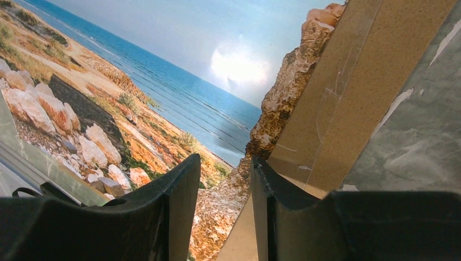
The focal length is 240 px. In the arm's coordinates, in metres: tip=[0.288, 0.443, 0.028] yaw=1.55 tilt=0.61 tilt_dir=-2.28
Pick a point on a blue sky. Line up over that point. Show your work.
Blue sky: at (226, 39)
Spot straight below the gripper: (234, 150)
Error right in the image ≈ -0.003 m
Error up in the image ≈ 0.070 m
Image right, in the arm's axes = (cos(yaw), sin(yaw)) = (cos(1.55), sin(1.55)) = (0.021, 1.000)
Image up, in the arm's axes = (-sin(yaw), cos(yaw)) = (-1.000, 0.021)
Move = error right · image right + error up · image up = -0.003 · (0.021, 1.000) + 0.070 · (-1.000, 0.021) = (-0.070, -0.002) m
Goal = tip + move = (0.288, 0.443) + (-0.070, -0.002) = (0.218, 0.441) m
Distance to move = √((-0.070)² + (-0.002)²) = 0.070 m
Lined up before moving (within 0.02 m)? 0.070 ≥ 0.02, so no
